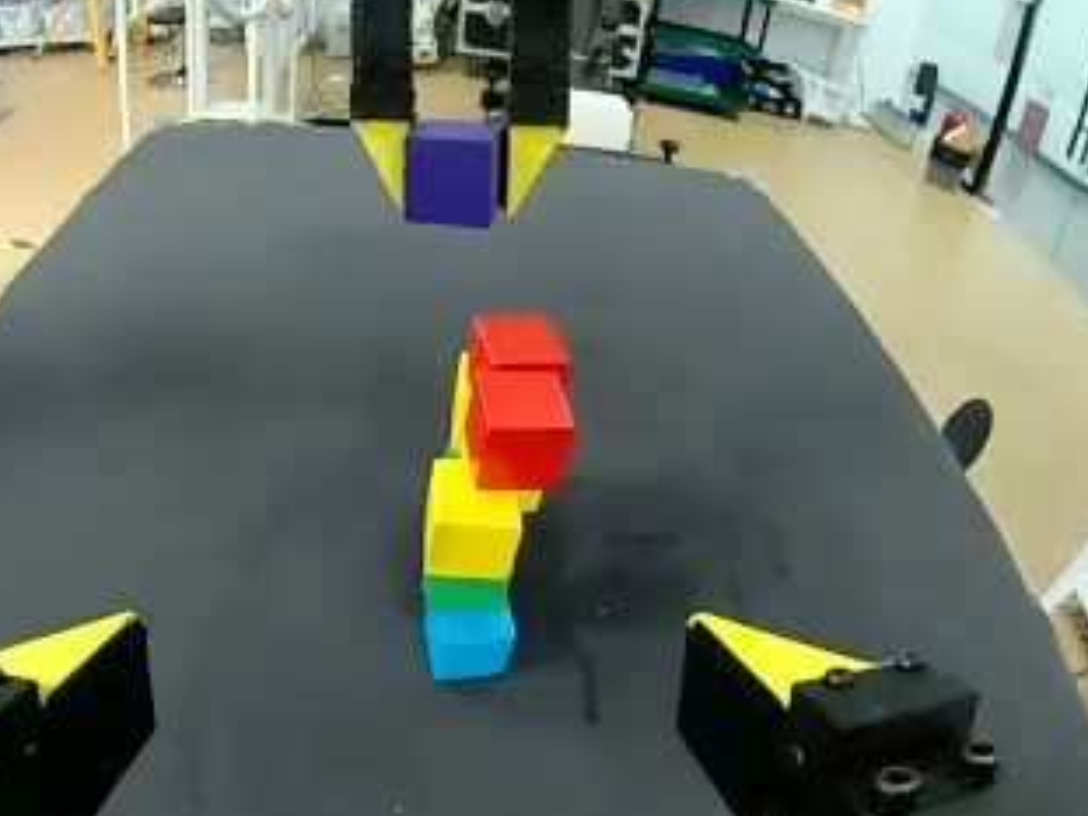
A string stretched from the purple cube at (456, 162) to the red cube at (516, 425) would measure 8.8 centimetres.
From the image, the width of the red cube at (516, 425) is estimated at 3.3 centimetres.
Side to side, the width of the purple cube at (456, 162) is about 3.0 centimetres.
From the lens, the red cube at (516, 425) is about 23.7 centimetres away.
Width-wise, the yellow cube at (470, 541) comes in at 3.1 centimetres.
